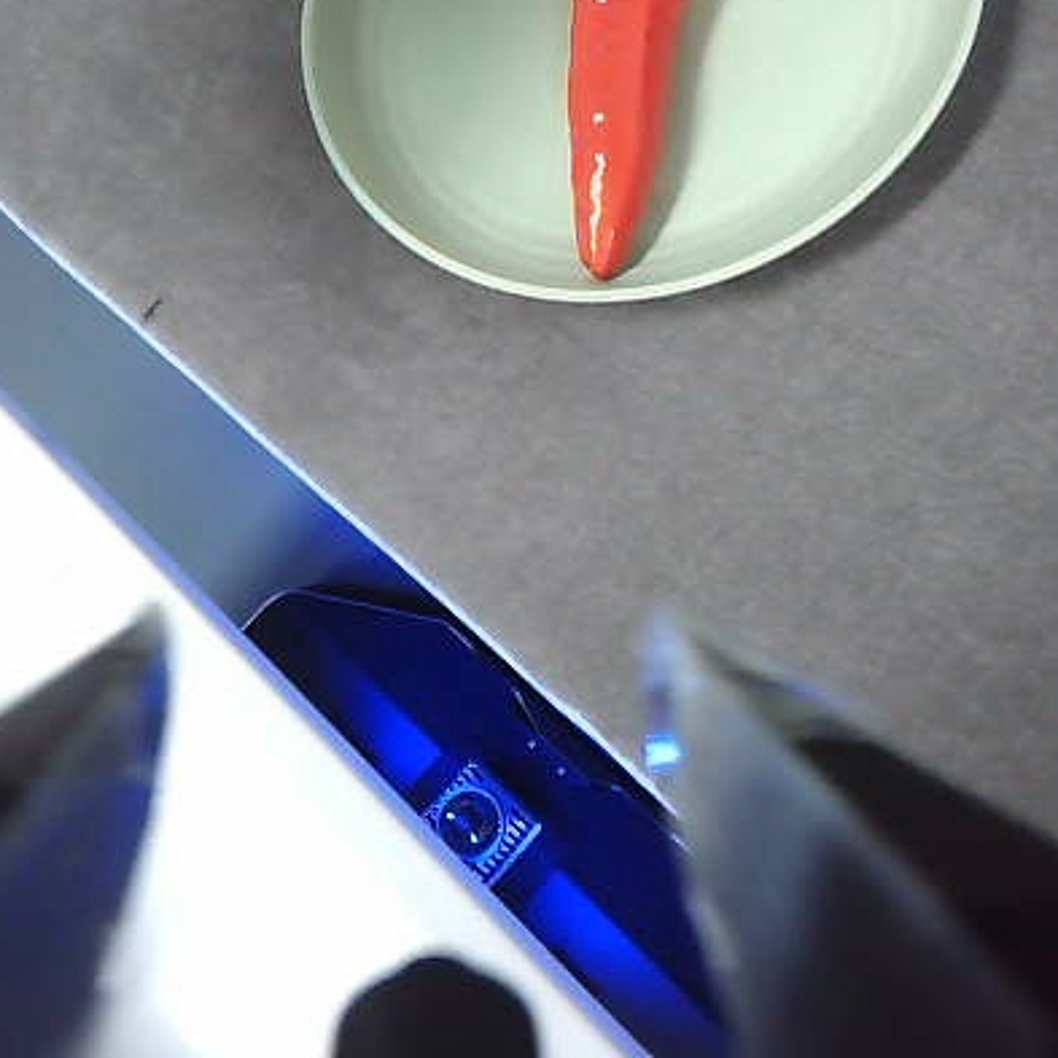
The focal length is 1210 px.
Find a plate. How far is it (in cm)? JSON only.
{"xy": [825, 65], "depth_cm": 35.2}
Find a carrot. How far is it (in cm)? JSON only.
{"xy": [631, 9], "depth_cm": 34.6}
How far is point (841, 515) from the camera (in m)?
0.322
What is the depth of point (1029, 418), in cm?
31.5
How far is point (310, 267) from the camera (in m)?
0.388
